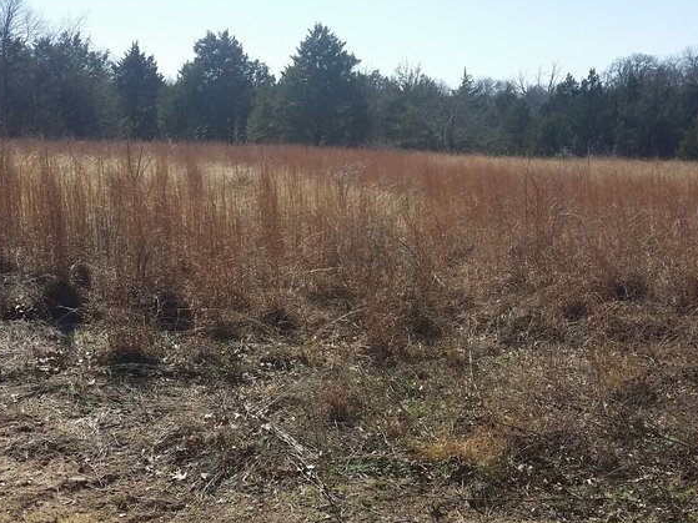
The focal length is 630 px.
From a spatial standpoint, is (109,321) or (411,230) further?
(411,230)

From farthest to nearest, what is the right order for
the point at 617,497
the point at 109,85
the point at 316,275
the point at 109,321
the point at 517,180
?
the point at 109,85 > the point at 517,180 > the point at 316,275 > the point at 109,321 > the point at 617,497

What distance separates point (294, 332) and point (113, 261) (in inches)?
63.6

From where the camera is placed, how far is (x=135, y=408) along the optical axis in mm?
3722

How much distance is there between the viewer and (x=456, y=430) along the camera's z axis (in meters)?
3.42

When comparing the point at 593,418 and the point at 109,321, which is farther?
the point at 109,321

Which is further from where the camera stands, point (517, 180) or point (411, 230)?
point (517, 180)

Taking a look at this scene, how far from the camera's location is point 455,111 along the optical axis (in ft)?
112

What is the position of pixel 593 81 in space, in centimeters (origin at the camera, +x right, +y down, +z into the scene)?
(1351, -992, 3424)

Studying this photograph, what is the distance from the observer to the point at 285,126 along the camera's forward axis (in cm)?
3112

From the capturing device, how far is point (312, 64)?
106 feet

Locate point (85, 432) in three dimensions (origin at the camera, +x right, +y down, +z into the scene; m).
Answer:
(-1.39, 0.90, 3.42)

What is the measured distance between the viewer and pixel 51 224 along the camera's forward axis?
18.9 feet

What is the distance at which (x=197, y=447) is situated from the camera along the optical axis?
10.7 ft

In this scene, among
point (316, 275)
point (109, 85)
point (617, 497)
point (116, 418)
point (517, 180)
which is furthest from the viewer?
point (109, 85)

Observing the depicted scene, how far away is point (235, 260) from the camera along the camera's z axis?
5.57m

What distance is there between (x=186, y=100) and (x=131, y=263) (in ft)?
97.8

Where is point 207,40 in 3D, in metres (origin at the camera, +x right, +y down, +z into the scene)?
(-7.51, -11.82, 34.47)

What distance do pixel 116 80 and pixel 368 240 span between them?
99.6ft

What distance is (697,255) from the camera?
233 inches

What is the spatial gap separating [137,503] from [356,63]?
32198 mm

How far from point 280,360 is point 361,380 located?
0.69 m

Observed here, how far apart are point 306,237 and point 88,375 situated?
2.66 meters
